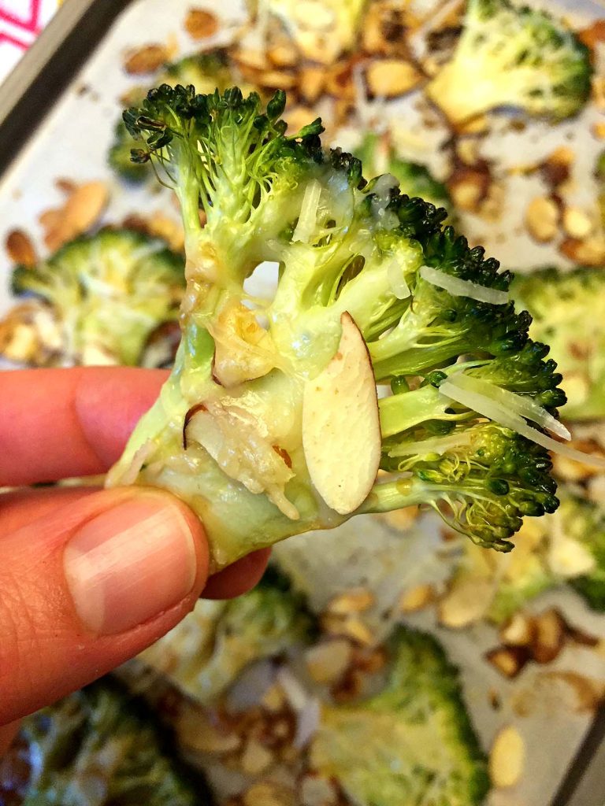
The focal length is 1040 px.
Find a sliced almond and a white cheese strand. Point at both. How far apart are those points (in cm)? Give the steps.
Sliced almond: pixel (343, 425), depth ~ 10.2 cm
White cheese strand: pixel (463, 287), depth ~ 9.9 cm
Difference in the image plane ~ 1.7 cm
Depth difference = 10.2 - 9.9 = 0.3 cm
Straight-line distance = sqrt(difference in the image plane**2 + depth difference**2) = sqrt(1.7**2 + 0.3**2) = 1.7 cm
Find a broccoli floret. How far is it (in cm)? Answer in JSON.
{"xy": [302, 337], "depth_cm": 10.5}
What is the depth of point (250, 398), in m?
0.106
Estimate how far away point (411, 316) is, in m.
0.103
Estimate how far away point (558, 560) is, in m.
0.154
